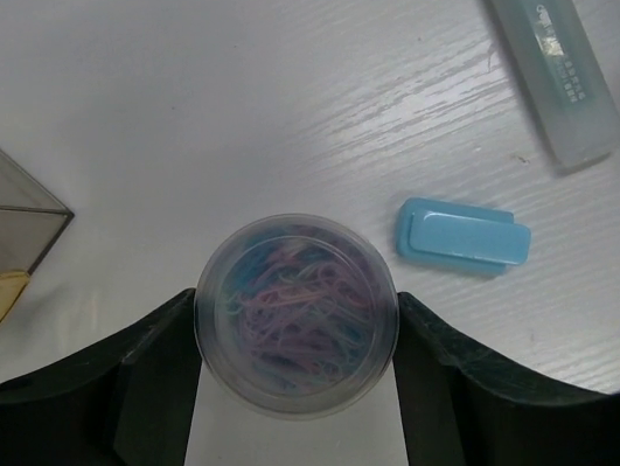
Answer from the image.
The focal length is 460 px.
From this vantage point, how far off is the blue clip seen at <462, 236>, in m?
0.158 m.
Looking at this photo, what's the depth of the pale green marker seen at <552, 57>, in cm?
16.2 cm.
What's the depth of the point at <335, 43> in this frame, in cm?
18.0 cm.
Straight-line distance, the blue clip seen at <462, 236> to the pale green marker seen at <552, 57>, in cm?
7.1 cm.
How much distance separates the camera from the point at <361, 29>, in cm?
17.9 cm.
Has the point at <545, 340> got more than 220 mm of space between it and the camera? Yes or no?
No.
